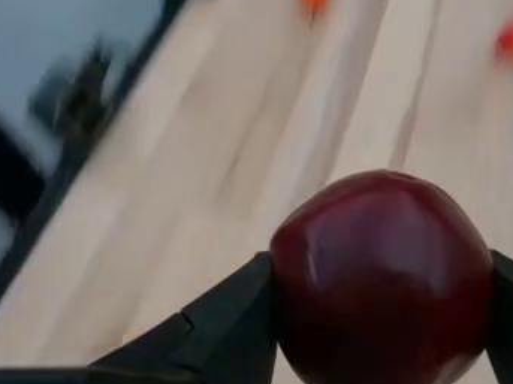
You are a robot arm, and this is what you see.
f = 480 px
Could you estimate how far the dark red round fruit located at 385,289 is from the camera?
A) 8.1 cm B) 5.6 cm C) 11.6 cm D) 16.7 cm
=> A
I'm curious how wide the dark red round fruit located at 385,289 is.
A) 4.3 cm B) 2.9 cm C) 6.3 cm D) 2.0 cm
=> A
